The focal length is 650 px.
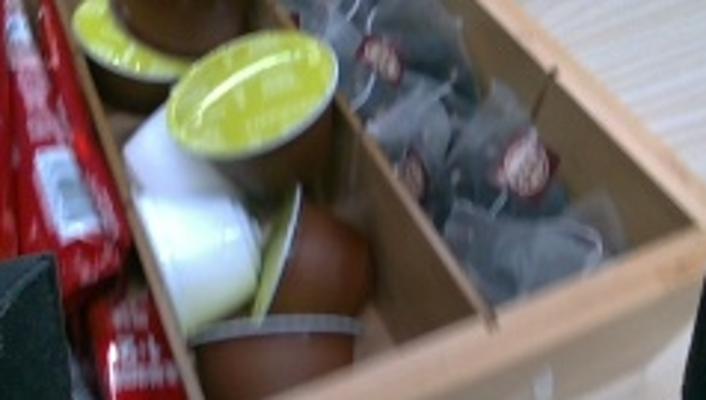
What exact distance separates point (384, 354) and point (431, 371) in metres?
0.067

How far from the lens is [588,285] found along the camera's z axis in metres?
0.169

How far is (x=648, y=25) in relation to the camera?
36.4cm

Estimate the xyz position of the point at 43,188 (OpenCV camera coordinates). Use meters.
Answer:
(-0.088, -0.003, 0.177)

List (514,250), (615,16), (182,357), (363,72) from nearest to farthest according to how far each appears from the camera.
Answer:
(182,357)
(514,250)
(363,72)
(615,16)

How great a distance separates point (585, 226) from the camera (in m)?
0.205

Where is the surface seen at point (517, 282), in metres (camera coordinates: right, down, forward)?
(0.049, 0.025, 0.194)

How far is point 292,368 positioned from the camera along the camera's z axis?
172 millimetres

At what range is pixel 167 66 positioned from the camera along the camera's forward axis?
0.767 ft

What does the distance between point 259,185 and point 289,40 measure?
0.047 m

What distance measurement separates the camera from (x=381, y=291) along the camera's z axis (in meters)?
0.215

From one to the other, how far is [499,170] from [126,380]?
13.2 cm

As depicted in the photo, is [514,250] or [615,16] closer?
[514,250]

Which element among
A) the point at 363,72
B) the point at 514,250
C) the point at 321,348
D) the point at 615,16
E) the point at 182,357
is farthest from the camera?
the point at 615,16

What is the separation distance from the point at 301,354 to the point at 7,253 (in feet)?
0.278

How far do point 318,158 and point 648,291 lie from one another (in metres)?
0.098

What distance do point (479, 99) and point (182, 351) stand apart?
14.7 cm

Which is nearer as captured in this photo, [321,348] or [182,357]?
[182,357]

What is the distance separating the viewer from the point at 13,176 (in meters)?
0.182

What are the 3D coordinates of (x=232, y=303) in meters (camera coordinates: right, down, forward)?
(-0.036, 0.031, 0.186)

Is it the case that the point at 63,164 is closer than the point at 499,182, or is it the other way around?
the point at 63,164

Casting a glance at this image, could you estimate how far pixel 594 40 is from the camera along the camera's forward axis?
1.159ft

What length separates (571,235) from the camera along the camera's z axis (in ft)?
0.664
